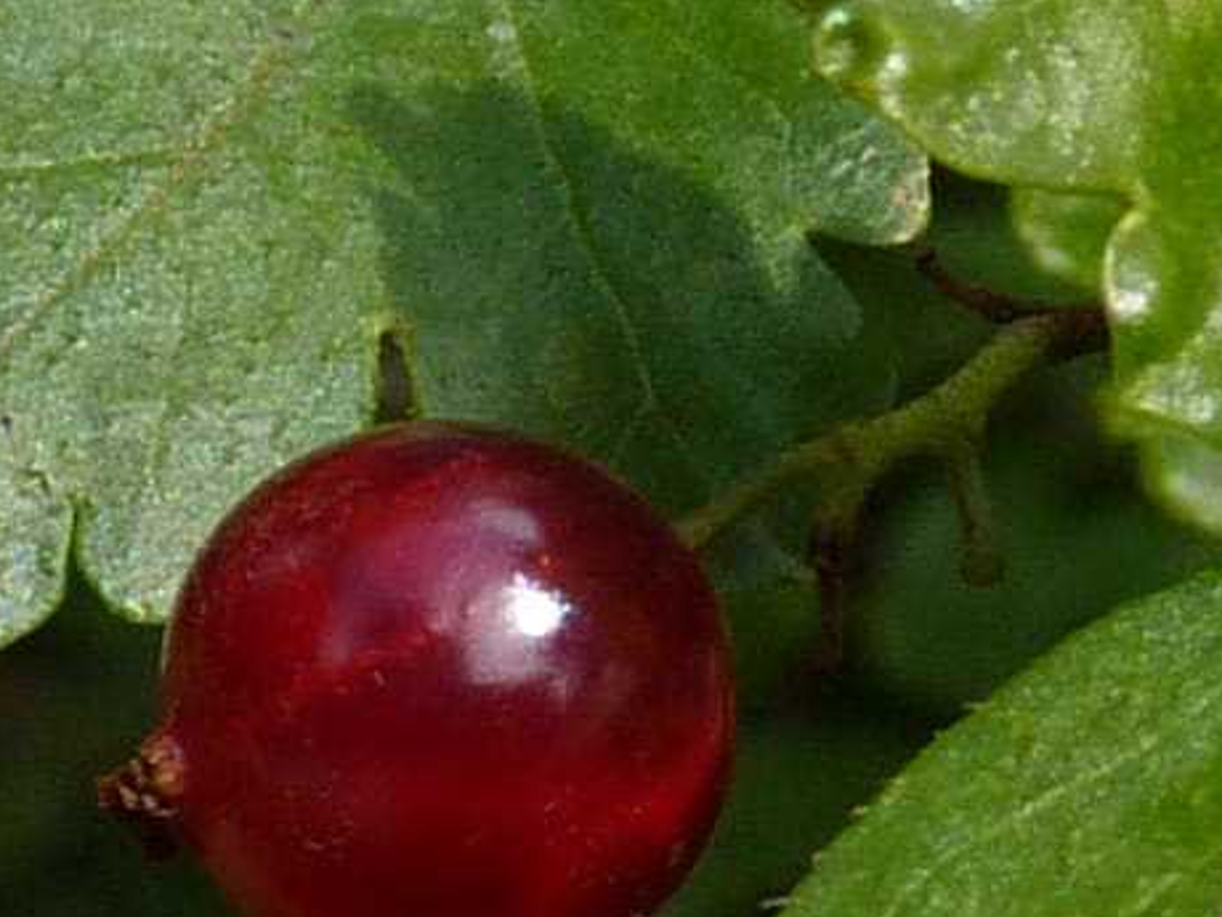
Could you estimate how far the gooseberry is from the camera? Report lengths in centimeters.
8.8 centimetres

